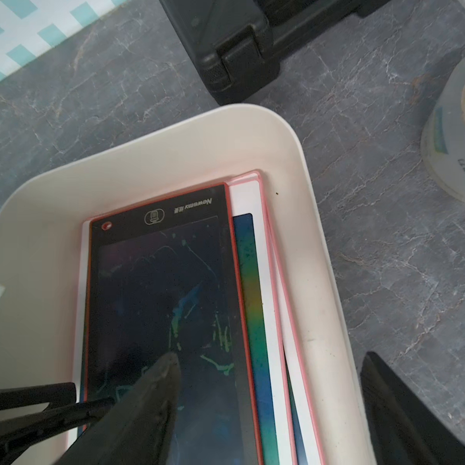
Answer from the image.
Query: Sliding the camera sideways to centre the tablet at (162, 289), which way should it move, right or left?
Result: left
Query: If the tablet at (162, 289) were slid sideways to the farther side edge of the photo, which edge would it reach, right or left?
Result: right
